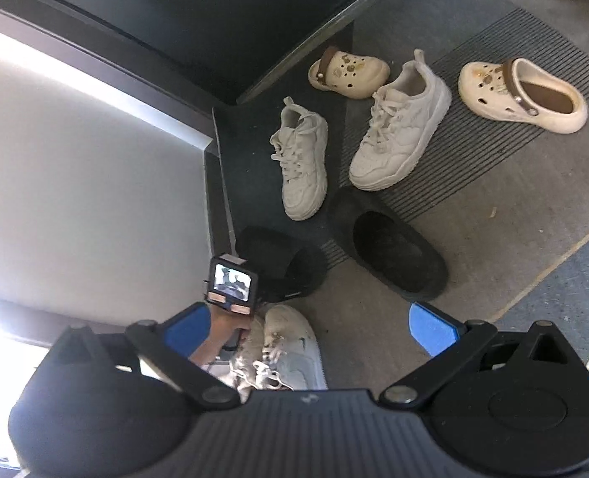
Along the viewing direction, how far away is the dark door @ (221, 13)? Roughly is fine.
Around 79 centimetres

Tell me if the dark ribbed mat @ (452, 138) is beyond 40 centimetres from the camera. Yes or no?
Yes

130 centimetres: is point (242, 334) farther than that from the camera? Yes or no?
No

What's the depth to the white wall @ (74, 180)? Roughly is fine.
Around 58 centimetres

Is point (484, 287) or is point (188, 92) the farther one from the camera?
Point (188, 92)

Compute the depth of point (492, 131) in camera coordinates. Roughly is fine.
Around 46 centimetres

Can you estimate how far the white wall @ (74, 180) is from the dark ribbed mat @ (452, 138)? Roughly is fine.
Around 81 centimetres

